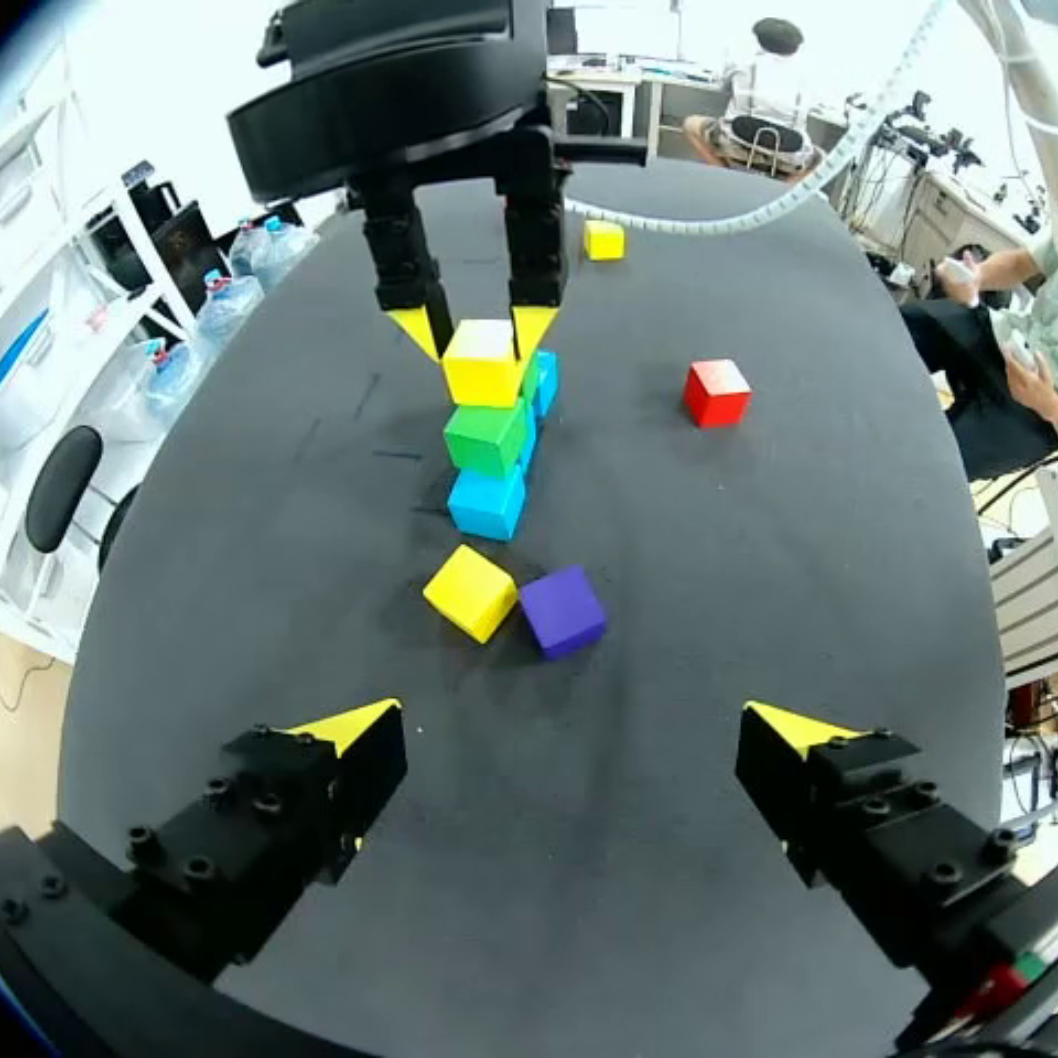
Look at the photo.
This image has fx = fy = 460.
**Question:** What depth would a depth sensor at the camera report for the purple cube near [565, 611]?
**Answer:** About 200 mm from the camera.

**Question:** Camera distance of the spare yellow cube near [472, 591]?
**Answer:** I'd estimate 203 mm.

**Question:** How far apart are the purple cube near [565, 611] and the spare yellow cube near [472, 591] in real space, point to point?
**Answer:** Approximately 42 mm.

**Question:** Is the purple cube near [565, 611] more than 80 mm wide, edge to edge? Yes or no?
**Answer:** No.

